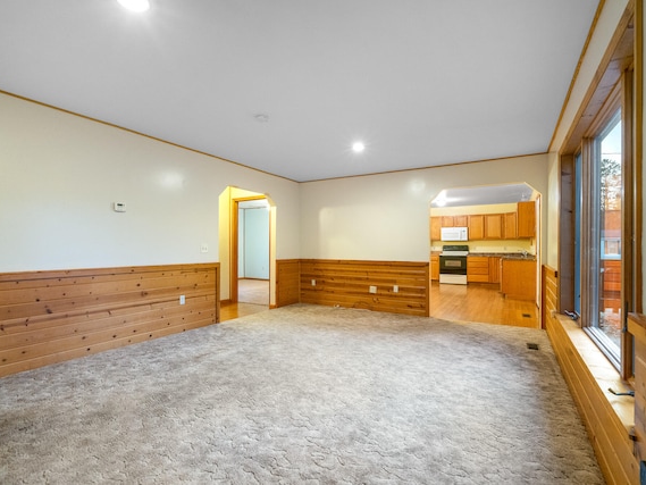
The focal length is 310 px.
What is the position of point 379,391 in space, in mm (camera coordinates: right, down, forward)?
(428, 1144, 2443)

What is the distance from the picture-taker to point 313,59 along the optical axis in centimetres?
220

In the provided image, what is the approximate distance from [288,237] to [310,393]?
157 inches

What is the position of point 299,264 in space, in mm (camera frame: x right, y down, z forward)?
(-502, 437, 6342)

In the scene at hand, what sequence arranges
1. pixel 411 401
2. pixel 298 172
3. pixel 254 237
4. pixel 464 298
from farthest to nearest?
pixel 254 237 > pixel 464 298 > pixel 298 172 > pixel 411 401

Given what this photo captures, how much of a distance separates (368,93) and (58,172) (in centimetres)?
300

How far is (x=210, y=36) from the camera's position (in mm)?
1925

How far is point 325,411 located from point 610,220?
2.34 meters

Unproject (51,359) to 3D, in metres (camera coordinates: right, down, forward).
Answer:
(-2.56, 1.10, 2.82)

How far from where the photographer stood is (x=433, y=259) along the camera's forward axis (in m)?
9.91

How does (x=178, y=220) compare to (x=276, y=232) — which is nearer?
(x=178, y=220)

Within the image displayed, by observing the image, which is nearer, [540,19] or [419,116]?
[540,19]

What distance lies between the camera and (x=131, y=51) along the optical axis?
6.72ft

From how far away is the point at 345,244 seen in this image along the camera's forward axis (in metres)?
5.96

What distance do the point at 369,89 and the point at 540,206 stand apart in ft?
10.8

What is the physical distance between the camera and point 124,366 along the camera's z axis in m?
2.82

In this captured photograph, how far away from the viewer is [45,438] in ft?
5.67

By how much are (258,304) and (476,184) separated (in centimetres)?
433

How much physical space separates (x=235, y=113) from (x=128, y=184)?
155 cm

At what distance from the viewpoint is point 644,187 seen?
4.07ft

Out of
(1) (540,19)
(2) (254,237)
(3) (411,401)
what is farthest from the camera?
(2) (254,237)

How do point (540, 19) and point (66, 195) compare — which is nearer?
point (540, 19)

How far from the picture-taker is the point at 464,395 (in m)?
2.40
